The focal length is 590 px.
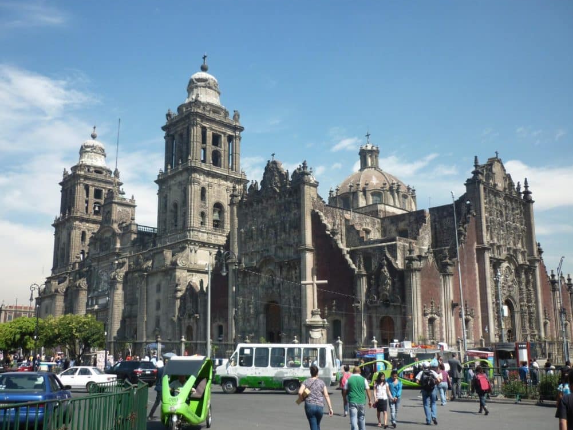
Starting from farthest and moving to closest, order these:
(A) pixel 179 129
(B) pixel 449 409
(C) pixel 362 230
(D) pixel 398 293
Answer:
(A) pixel 179 129 > (C) pixel 362 230 > (D) pixel 398 293 > (B) pixel 449 409

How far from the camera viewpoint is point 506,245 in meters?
53.1

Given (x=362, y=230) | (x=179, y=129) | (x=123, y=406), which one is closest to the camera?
(x=123, y=406)

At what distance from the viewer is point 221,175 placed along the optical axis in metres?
73.2

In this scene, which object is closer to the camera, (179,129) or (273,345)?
(273,345)

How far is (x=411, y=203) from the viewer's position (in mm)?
71007

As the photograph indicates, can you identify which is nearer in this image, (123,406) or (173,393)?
(123,406)

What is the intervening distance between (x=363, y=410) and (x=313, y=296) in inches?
1333

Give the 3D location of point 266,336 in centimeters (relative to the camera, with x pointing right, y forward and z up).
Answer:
(-177, 5250, -1073)

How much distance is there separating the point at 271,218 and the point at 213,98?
1170 inches

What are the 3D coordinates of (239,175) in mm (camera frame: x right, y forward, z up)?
(-5953, 75299, 5007)

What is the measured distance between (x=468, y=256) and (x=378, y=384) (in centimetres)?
3382

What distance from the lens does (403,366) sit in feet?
107

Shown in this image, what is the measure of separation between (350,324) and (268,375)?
1756 centimetres

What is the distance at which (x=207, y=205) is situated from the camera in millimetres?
70775

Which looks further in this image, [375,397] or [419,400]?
[419,400]

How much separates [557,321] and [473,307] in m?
16.2

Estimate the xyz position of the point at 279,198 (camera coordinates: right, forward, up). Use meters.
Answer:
(-0.67, 53.60, 1.50)

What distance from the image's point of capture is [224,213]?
72468mm

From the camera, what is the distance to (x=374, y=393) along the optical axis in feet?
57.0

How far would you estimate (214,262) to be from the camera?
61738 millimetres

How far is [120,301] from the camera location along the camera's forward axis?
7445 centimetres

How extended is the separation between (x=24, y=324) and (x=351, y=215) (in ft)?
137
